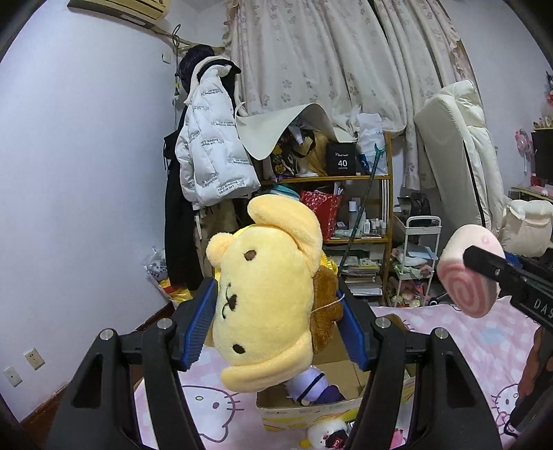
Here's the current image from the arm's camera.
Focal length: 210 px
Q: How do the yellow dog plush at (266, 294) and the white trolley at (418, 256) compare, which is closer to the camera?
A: yellow dog plush
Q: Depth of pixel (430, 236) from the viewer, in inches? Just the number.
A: 40.6
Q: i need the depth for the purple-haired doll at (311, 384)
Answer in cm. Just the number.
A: 26.1
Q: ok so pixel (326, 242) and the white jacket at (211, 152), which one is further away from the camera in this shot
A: pixel (326, 242)
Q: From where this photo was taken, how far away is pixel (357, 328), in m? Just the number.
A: 0.074
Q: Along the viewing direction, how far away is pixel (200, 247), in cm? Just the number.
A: 105.3
